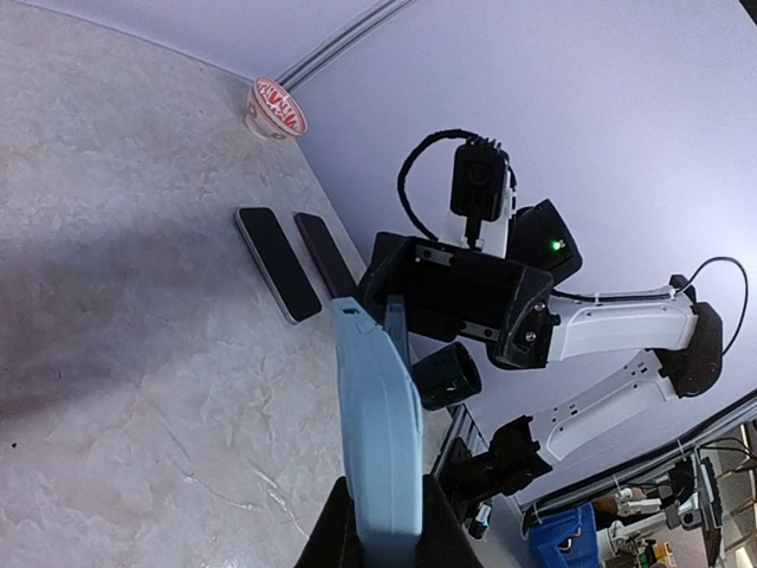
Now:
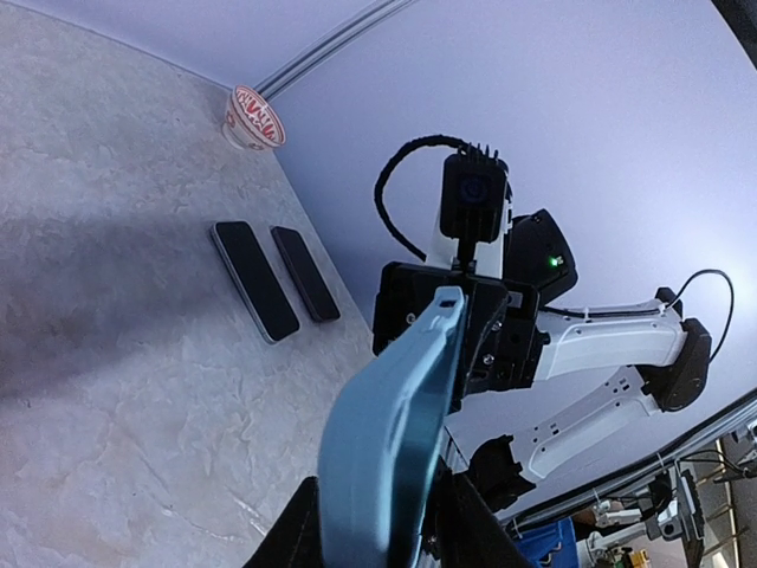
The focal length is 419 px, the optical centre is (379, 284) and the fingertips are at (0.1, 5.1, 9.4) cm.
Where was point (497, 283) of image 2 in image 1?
[499, 262]
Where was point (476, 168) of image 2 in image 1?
[481, 156]
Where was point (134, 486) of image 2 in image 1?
[157, 454]
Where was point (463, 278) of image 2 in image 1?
[468, 254]
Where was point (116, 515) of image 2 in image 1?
[139, 480]
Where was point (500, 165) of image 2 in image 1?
[501, 154]
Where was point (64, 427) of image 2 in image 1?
[92, 397]
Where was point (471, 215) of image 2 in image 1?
[476, 197]
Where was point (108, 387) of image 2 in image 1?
[134, 361]
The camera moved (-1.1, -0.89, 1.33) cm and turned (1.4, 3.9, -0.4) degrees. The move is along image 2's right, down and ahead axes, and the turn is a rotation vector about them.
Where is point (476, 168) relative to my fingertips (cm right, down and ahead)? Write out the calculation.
Match in image 1: (481, 156)
Lens distortion: small
With the camera's turn undone = (481, 156) rotated by (-1.4, -3.9, 0.4) degrees = (451, 169)
Parallax in x = 451 - 476 = -25 px
Pixels from centre = 451 - 379 = 72 px
Depth = (focal length * move right - pixels from centre * move ahead) / parallax = (419 * (-1.1) - 72 * 1.33) / (-25) = (-460.9 - 95.76) / (-25) = -556.66 / (-25) = 22.3 cm
Right of the camera: about 5.4 cm
Down from the camera: about -6.5 cm
Offset = (right, down, depth) - fingertips = (5.4, -6.5, 22.3) - (0.1, 5.1, 9.4) = (5.3, -11.6, 12.9) cm
Would the fingertips close on that exact spot? no
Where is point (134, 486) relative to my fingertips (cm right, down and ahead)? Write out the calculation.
Match in image 1: (157, 454)
Lens distortion: too large to triangulate
Estimated depth: about 21.1 cm
Right of the camera: about -15.5 cm
Down from the camera: about 12.7 cm
Offset = (right, down, depth) - fingertips = (-15.5, 12.7, 21.1) - (0.1, 5.1, 9.4) = (-15.6, 7.6, 11.7) cm
Would the fingertips close on that exact spot? no
